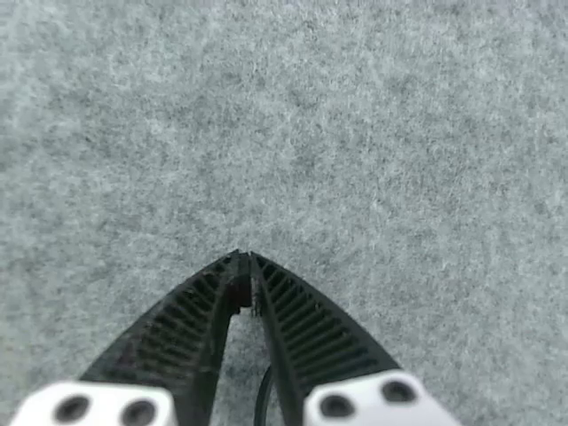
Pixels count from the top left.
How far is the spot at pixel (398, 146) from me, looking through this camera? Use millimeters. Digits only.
146
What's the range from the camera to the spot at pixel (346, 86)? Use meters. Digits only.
0.146
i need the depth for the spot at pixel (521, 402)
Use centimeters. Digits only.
14.4
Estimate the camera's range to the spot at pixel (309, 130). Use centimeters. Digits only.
14.3
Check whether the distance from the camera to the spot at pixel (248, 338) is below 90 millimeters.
nope
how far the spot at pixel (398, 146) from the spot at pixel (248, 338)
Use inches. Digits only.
3.4
